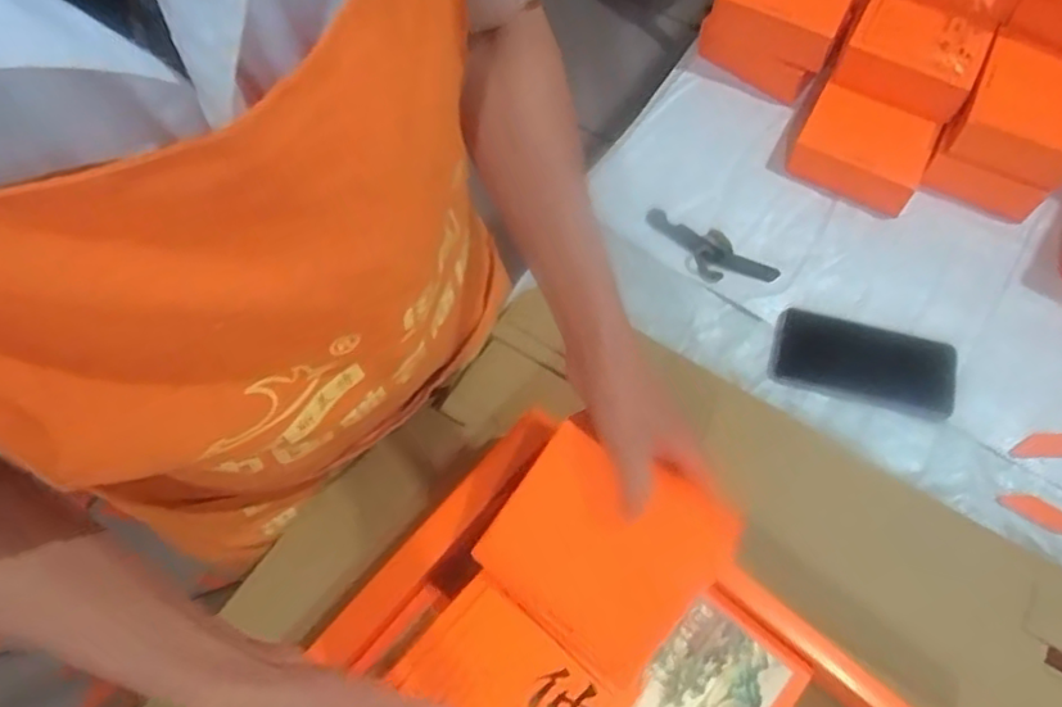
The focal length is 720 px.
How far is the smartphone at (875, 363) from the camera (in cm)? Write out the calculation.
Edges: (773, 341), (955, 384)
Real span parallel to the image plane: about 17.9 cm
Span in the image = sqrt((955 - 773)^2 + (384 - 341)^2) = 187 px
Depth = focal length * real span / span in the image = 720 * 17.9 / 187 = 68.9 cm
